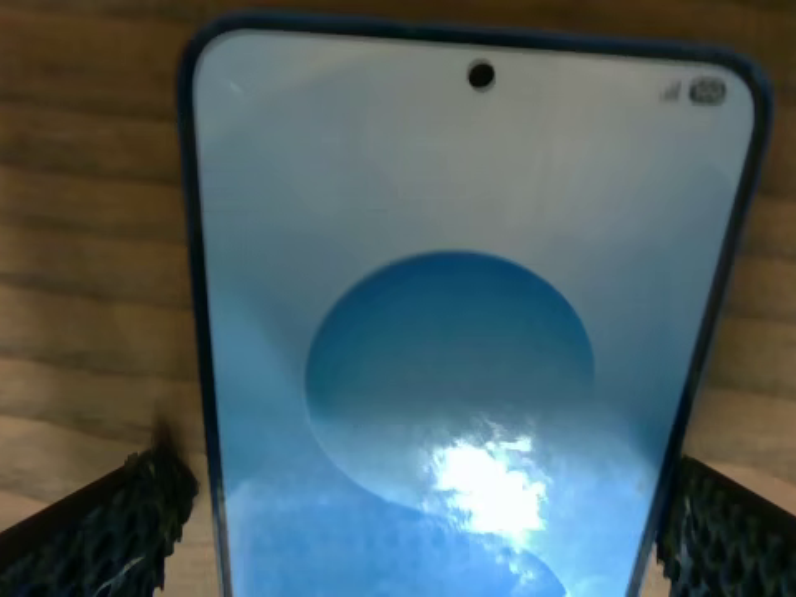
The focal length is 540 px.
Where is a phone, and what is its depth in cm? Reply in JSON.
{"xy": [470, 189], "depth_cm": 7.2}
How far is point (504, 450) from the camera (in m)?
0.087
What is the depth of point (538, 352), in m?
0.081
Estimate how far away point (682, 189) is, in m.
0.074
